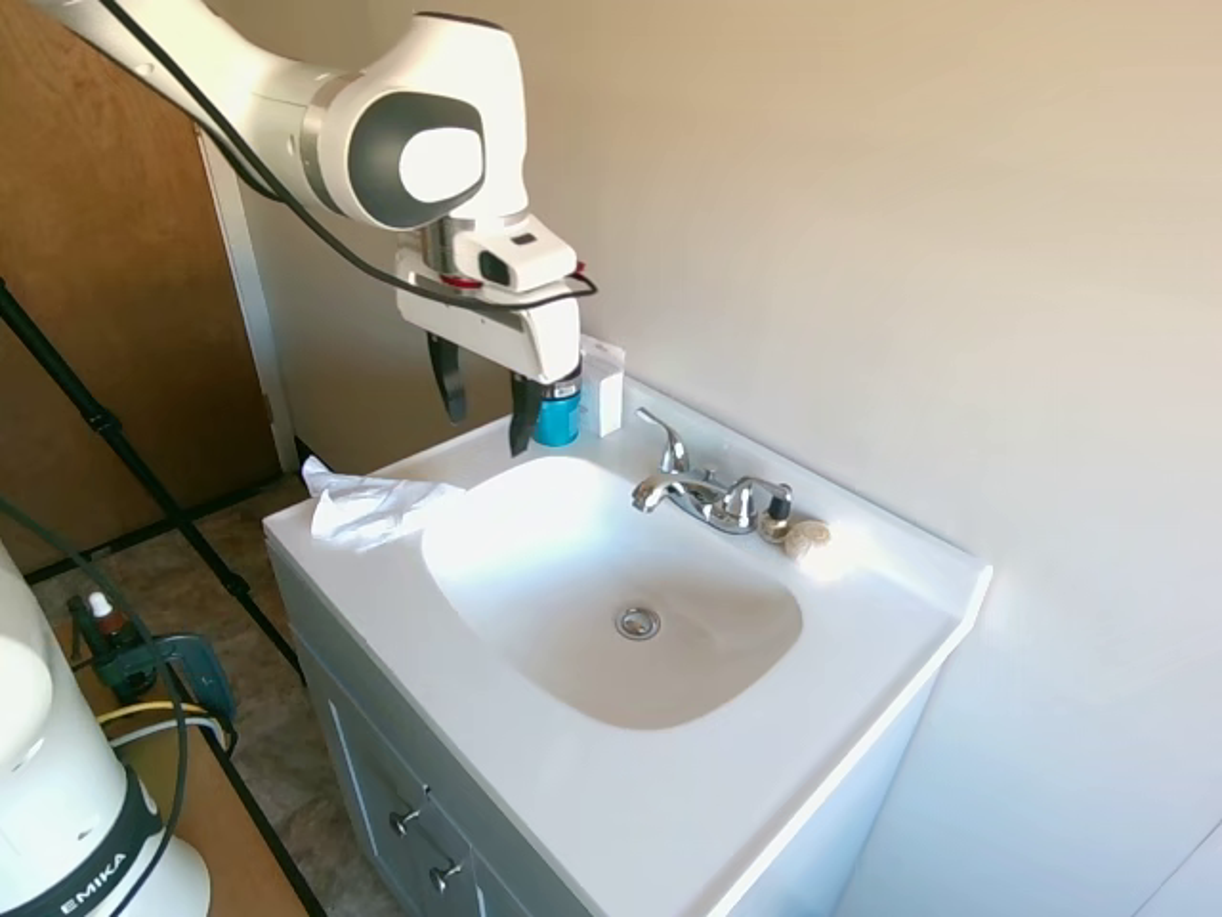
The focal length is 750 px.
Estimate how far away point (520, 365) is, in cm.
62.8
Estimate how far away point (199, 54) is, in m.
0.463
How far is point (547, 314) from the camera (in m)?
0.588
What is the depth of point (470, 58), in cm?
51.4
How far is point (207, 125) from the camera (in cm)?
50.0
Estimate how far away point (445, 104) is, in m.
0.492
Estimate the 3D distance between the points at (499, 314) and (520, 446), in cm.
13.3
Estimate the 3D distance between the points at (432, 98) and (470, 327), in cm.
20.3
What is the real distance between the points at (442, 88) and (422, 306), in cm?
22.0
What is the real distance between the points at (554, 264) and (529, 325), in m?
0.051
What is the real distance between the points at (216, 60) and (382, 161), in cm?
12.5
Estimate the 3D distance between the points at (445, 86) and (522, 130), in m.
0.081
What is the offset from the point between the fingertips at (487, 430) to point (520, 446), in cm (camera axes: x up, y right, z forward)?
-1.5, 3.5, -3.0
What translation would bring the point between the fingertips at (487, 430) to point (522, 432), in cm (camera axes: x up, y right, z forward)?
-0.3, 3.8, -4.0
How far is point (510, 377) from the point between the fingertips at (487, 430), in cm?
9.3
